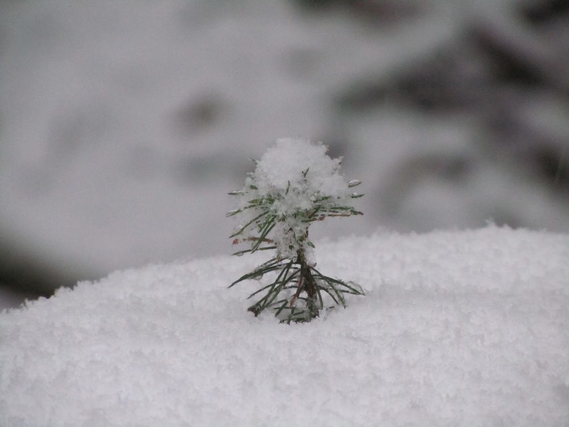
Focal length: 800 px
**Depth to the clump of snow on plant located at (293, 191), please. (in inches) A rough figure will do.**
15 inches

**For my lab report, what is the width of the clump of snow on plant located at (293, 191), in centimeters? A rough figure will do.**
5 centimeters

